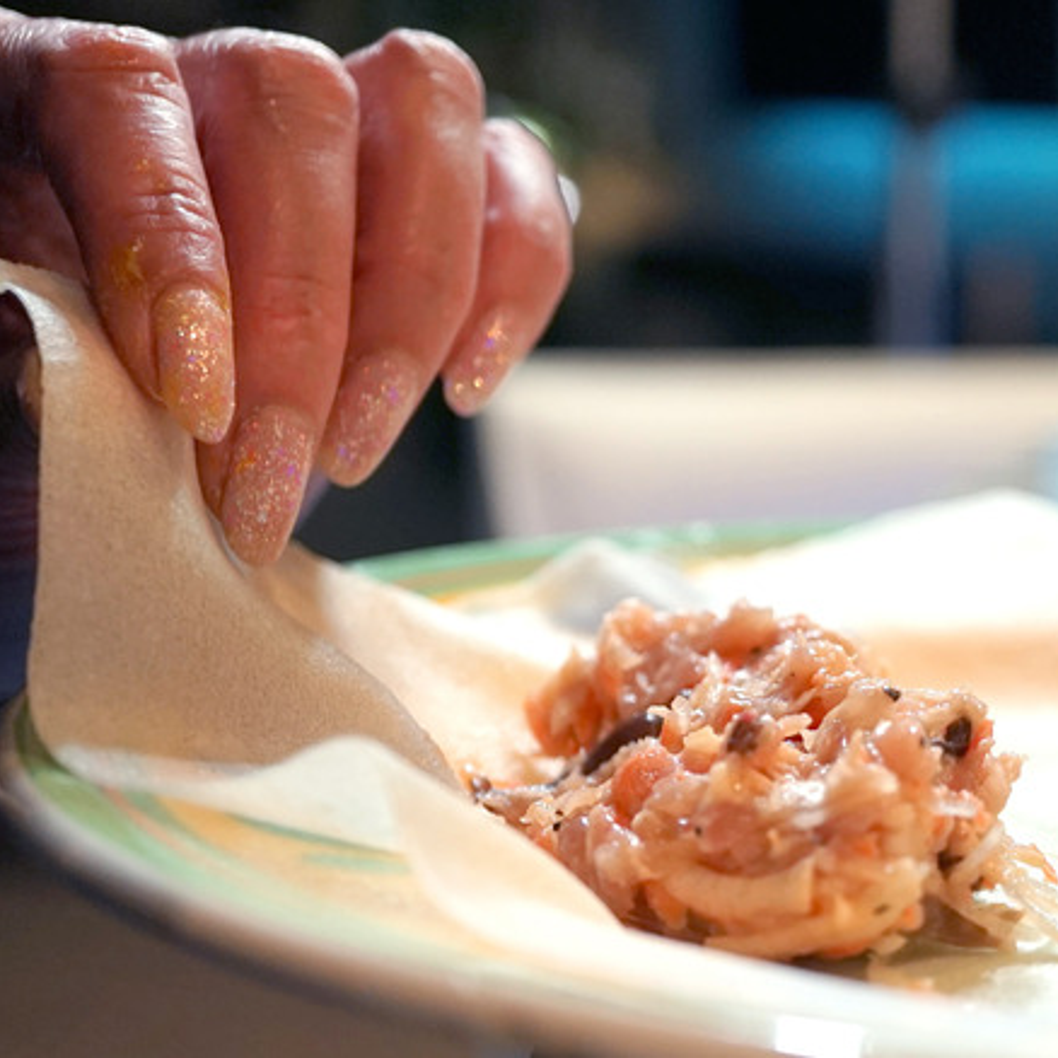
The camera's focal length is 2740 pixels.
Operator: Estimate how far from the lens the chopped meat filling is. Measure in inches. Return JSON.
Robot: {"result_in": 12.9}
